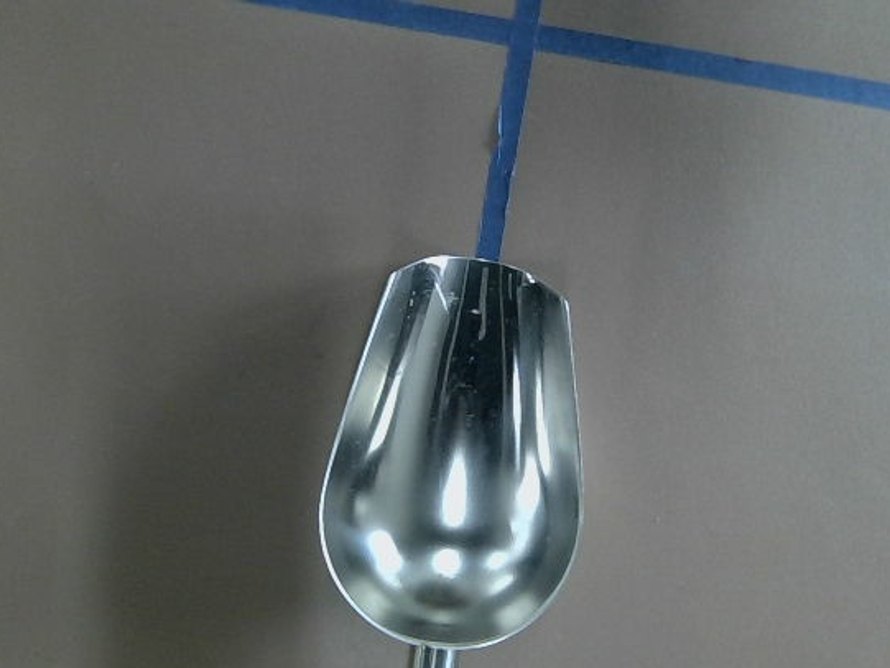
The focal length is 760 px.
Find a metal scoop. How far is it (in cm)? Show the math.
Position in the image: (449, 501)
Endpoints: (321, 523), (578, 523)
Size in pixels = 578 − 321 = 257 px
True size ≈ 9.7 cm
Distance = focal length × true size ÷ size in pixels = 760 × 9.7 ÷ 257 = 28.7 cm
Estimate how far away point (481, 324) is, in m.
0.30
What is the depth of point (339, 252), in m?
0.31
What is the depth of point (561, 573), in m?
0.29
